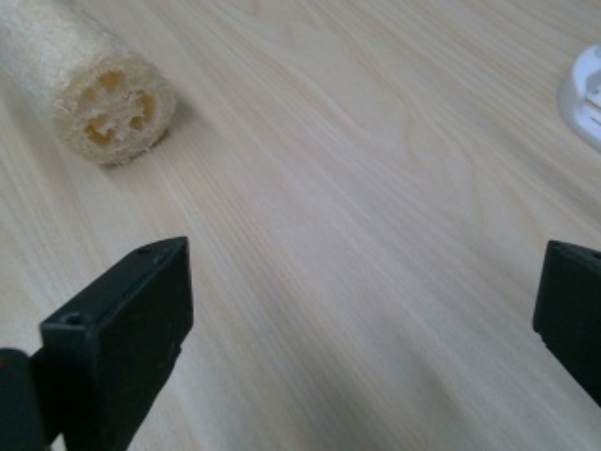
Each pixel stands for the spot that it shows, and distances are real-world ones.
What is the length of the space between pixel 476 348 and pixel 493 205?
0.06 metres

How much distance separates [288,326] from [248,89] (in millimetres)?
126

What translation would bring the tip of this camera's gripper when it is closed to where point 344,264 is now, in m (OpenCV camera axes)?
(0.002, 0.008, 0.044)

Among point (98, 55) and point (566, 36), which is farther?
point (566, 36)

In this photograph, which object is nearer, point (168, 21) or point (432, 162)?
point (432, 162)

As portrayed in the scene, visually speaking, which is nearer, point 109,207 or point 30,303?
point 30,303

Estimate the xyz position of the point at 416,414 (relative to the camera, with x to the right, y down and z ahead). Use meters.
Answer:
(0.037, 0.060, 0.127)

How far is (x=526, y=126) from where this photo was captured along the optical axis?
18.6 centimetres

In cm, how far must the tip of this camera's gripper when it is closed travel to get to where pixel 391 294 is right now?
4.5

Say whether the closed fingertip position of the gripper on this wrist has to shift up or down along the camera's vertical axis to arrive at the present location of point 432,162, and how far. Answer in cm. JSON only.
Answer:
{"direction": "up", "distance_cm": 3.4}

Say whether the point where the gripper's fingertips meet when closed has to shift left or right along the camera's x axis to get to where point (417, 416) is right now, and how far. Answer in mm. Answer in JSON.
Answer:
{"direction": "right", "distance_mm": 22}

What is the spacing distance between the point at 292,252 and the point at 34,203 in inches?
4.52

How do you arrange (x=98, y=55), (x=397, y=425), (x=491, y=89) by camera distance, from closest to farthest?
(x=397, y=425), (x=98, y=55), (x=491, y=89)

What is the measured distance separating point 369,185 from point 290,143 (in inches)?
1.67

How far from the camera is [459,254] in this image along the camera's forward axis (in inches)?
6.08

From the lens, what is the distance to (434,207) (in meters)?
0.17

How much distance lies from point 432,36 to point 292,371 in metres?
0.19

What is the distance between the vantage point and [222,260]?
160mm

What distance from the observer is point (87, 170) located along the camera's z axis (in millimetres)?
189

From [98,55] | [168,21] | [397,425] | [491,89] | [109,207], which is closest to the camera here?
[397,425]

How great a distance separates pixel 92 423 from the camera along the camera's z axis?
62mm

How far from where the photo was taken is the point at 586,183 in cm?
16.8

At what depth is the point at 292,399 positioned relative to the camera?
5.20 inches

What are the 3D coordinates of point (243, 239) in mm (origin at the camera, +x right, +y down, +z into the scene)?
(-22, 6, 164)

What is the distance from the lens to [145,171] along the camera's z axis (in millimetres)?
186

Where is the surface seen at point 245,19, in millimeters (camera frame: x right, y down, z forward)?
(-32, -122, 243)

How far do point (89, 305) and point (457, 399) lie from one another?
11.3cm
